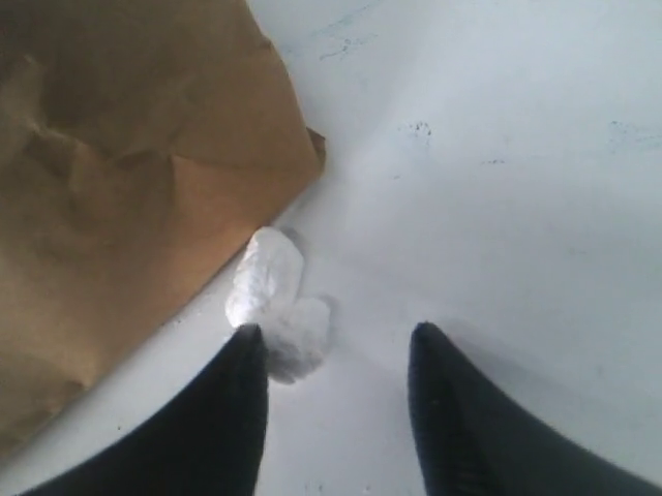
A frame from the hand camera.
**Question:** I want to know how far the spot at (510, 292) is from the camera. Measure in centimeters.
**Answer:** about 13.2 centimeters

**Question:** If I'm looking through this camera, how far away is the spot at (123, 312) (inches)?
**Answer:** about 4.8 inches

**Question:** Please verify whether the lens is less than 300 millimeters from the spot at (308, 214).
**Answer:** yep

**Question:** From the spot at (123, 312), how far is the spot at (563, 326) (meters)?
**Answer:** about 0.107 meters

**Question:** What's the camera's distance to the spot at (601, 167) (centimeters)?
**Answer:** about 14.4 centimeters

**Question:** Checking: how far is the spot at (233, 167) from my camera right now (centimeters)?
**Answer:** about 12.0 centimeters

